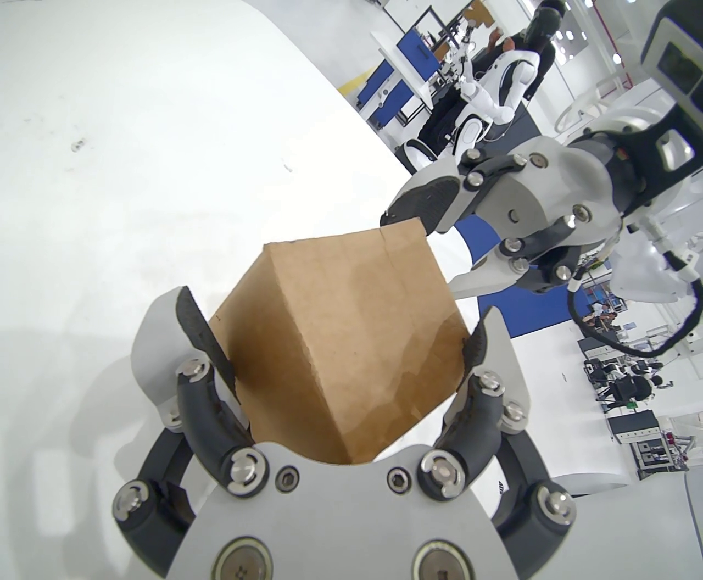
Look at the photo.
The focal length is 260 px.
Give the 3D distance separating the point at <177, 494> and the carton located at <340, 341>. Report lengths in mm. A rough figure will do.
The segment joining the point at <177, 494> and the carton located at <340, 341> has a length of 65 millimeters.
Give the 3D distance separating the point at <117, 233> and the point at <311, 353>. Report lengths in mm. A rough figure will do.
The segment joining the point at <117, 233> and the point at <311, 353> has a length of 129 millimeters.
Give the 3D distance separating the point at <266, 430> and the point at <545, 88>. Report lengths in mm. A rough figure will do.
The segment joining the point at <266, 430> and the point at <545, 88> has a length of 7055 millimeters.
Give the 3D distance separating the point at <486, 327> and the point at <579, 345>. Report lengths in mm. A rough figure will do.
The segment joining the point at <486, 327> and the point at <579, 345> has a length of 6583 millimeters.
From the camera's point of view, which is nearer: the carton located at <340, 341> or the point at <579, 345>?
The carton located at <340, 341> and the point at <579, 345> differ in depth, and the closer of them is the carton located at <340, 341>.
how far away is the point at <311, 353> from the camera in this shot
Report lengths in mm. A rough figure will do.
As far as I can tell, the point at <311, 353> is 85 millimeters from the camera.
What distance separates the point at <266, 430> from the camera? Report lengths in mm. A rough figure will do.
The point at <266, 430> sits 107 millimeters from the camera.
